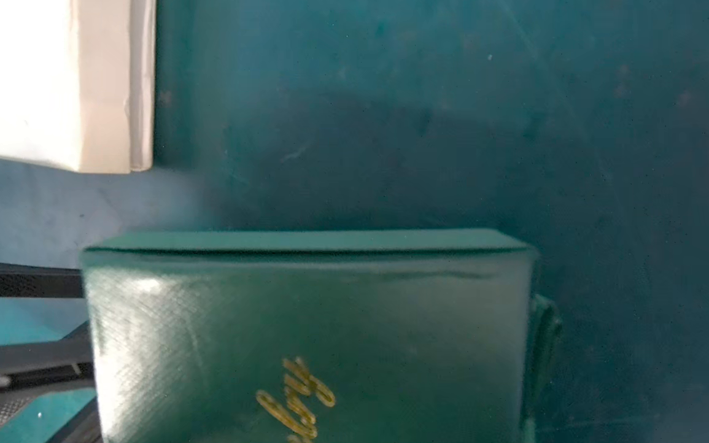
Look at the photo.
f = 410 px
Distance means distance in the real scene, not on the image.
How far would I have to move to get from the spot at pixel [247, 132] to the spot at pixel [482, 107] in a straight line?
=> 7.2 cm
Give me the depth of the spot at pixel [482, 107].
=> 11.4 cm
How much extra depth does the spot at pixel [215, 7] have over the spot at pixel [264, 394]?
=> 6.7 cm
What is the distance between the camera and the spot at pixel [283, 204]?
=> 13.4 cm
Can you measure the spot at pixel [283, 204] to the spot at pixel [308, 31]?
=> 4.8 cm
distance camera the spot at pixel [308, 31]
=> 12.9 cm
